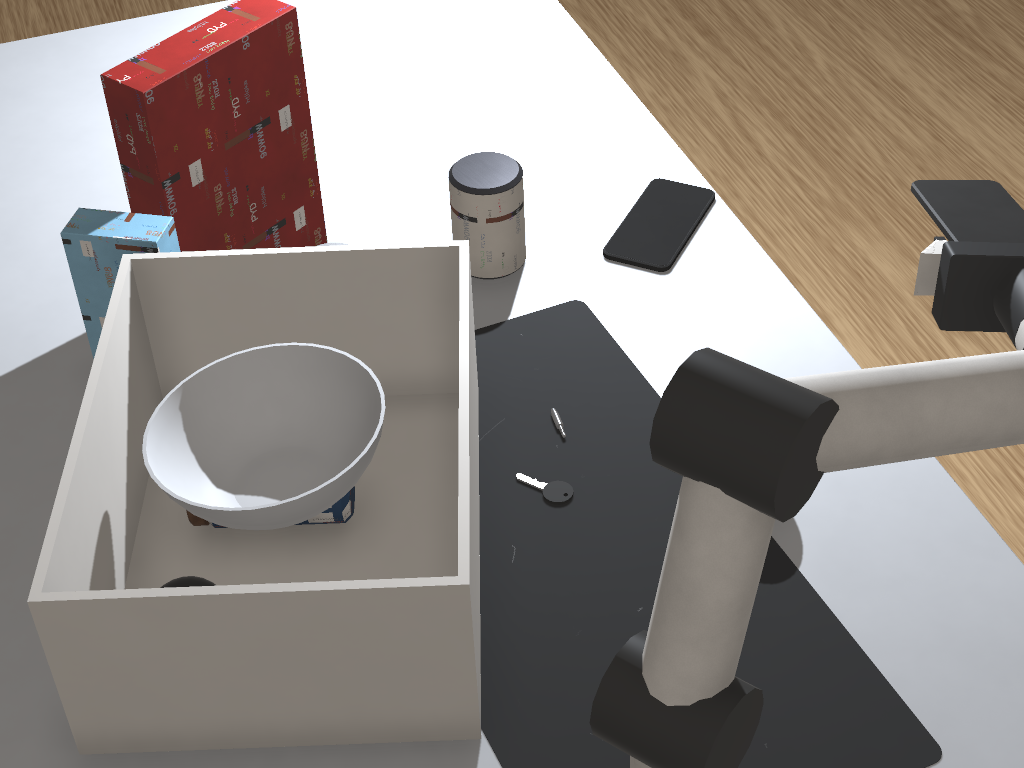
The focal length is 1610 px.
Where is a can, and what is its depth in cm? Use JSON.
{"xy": [489, 212], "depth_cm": 157.7}
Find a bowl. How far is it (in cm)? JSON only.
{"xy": [266, 435], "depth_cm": 135.3}
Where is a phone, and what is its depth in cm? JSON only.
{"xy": [659, 225], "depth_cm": 168.3}
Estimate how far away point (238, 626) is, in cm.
111.4
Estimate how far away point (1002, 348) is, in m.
2.668
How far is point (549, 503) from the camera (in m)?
1.388
